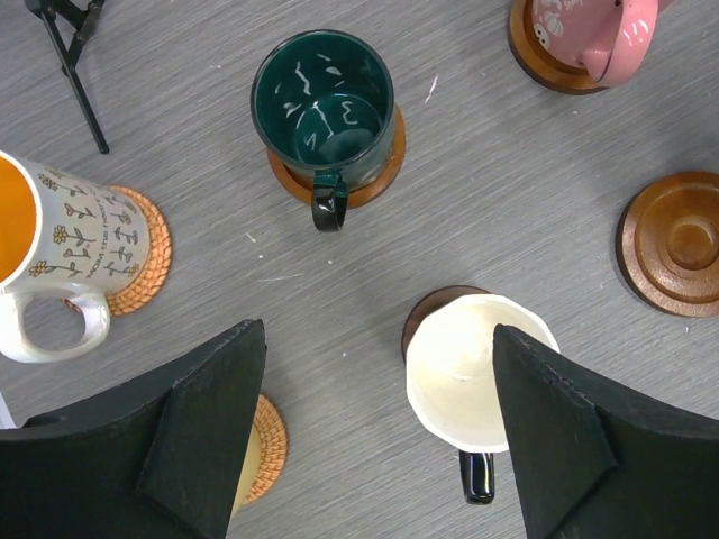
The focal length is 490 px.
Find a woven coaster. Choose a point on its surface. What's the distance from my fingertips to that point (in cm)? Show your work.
Where the fingertips would meet: at (377, 331), depth ≈ 14.9 cm
Woven coaster: at (267, 421), depth ≈ 37.3 cm
Ahead = object depth - fingertip depth = 37.3 - 14.9 = 22.4 cm
Right of the fingertips ≈ -8.8 cm
Down from the fingertips ≈ 9.7 cm
Straight-line distance = √(ahead² + right² + down²) = √(22.4² + (-8.8)² + 9.7²) = 25.9 cm
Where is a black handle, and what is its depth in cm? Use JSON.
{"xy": [475, 460], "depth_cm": 26.5}
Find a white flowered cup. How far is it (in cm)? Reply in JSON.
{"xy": [16, 225], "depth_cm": 32.9}
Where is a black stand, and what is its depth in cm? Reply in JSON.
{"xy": [85, 25], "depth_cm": 39.4}
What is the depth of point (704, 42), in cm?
37.5
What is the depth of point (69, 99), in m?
0.41
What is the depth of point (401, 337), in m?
0.38
